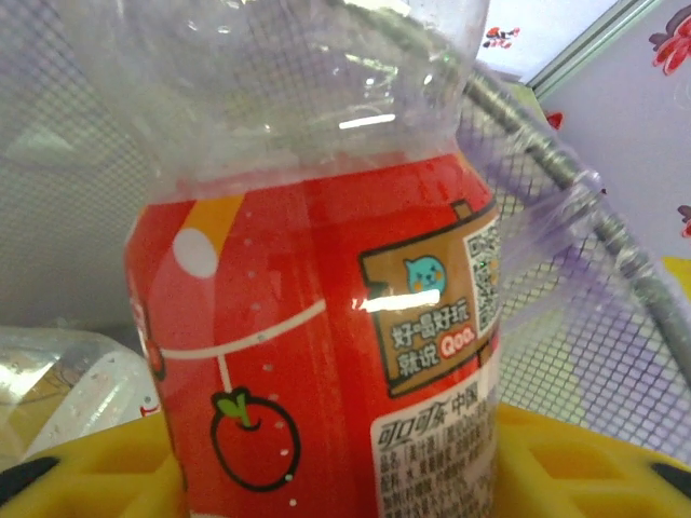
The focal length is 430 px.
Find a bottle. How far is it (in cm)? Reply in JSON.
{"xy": [313, 248], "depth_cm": 5.0}
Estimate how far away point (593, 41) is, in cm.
72.1
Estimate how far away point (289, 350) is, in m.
0.048
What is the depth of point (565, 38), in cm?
72.5
